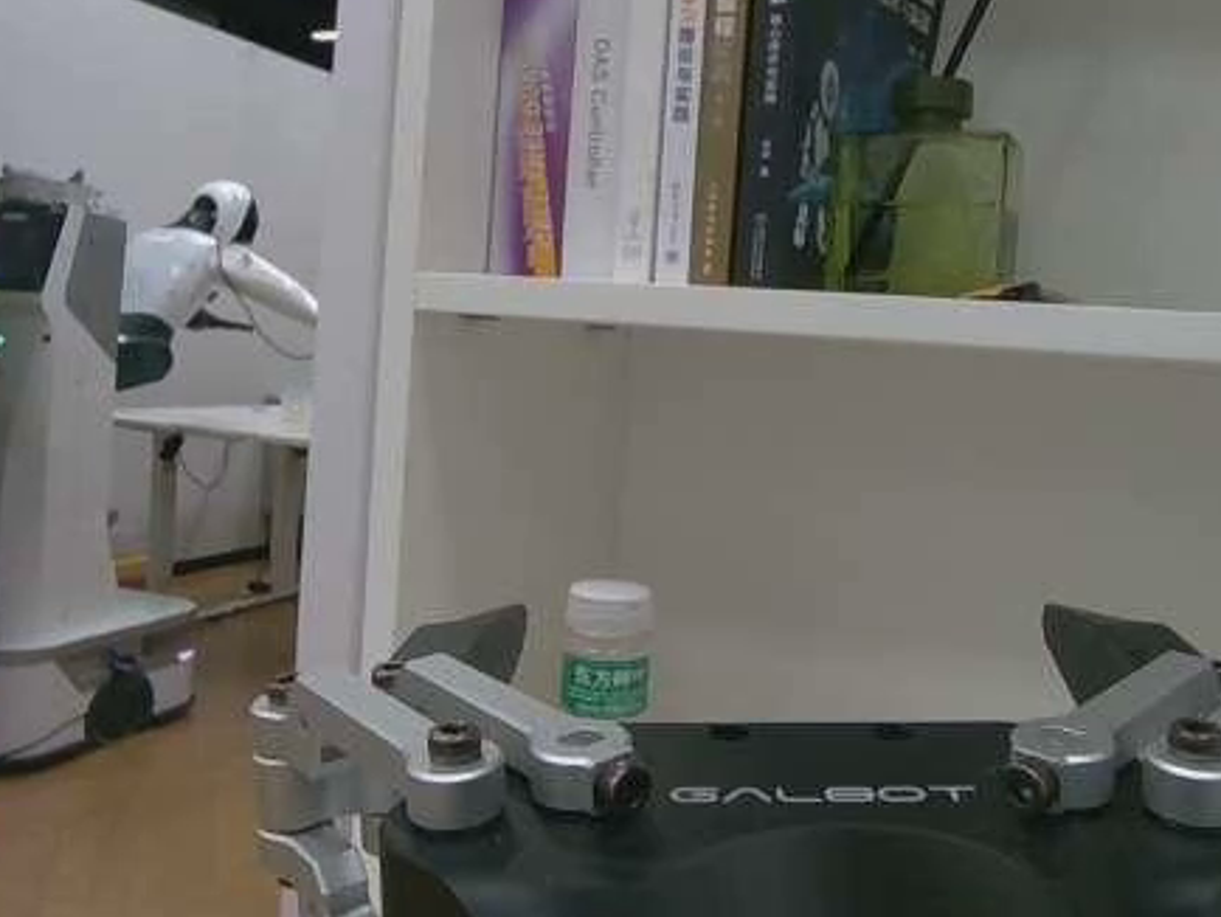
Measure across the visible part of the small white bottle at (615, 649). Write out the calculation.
True span ≈ 3.9 cm
Edges: (565, 647), (649, 651)
Span in the image = √((649 - 565)² + (651 - 647)²) = 84 px
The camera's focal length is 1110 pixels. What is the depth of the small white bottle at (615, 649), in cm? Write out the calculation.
Distance = focal length × true span / span in the image = 1110 × 3.9 / 84 = 51.5 cm
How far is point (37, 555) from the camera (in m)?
2.48
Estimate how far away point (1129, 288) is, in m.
0.64
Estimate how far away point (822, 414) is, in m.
0.69
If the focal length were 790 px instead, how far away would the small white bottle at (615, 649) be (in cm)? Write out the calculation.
Distance = focal length × true span / span in the image = 790 × 3.9 / 84 = 36.7 cm
